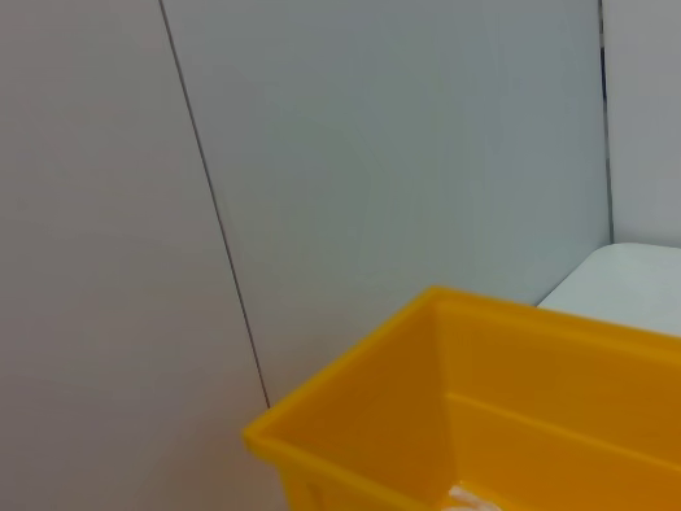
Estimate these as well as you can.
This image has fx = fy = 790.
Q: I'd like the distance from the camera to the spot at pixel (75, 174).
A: 32.4 centimeters
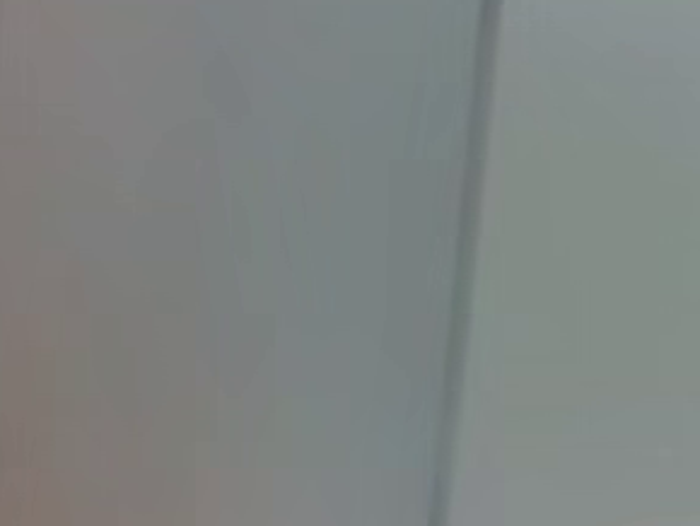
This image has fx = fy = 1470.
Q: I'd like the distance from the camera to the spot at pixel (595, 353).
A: 85.6 centimeters
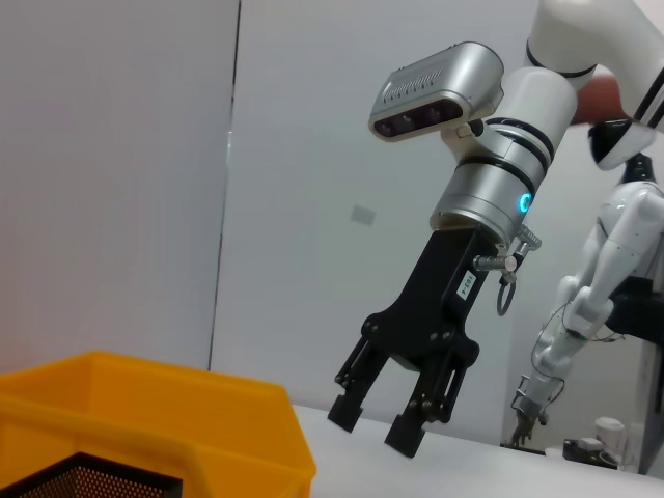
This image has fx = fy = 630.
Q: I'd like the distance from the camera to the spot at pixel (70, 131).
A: 59.0 centimeters
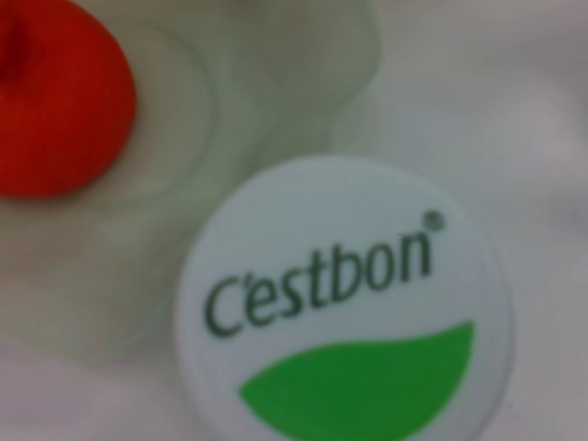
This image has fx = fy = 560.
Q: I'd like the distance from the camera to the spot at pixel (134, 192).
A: 24.5 centimeters
